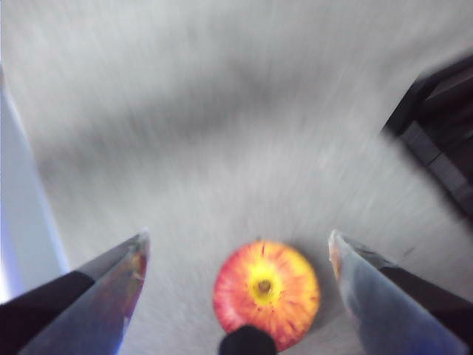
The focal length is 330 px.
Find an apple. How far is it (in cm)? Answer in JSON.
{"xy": [267, 285], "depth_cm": 20.4}
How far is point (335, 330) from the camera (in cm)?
25.0
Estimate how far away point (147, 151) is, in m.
0.317
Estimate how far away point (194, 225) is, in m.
0.286
